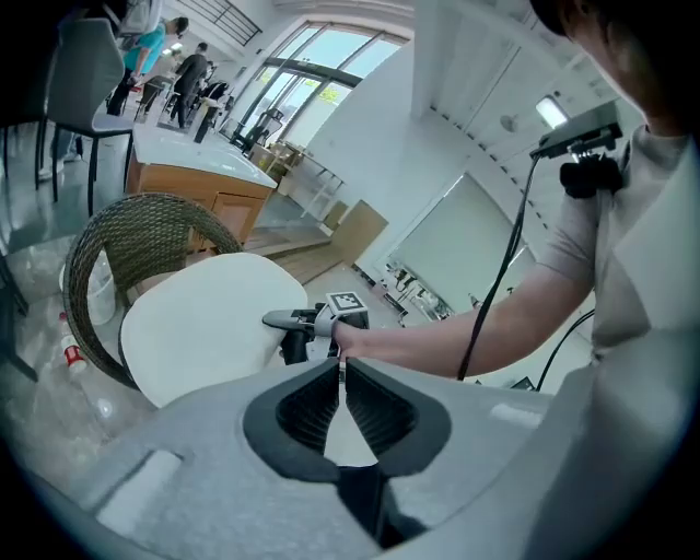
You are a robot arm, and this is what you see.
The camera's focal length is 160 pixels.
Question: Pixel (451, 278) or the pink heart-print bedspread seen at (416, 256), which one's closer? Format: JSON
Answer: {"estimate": null}

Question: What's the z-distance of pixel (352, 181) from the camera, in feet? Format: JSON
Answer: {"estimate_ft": 8.4}

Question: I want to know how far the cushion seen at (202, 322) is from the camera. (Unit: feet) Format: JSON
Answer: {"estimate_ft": 0.7}

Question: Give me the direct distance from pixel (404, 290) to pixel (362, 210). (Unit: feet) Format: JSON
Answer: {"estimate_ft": 5.1}

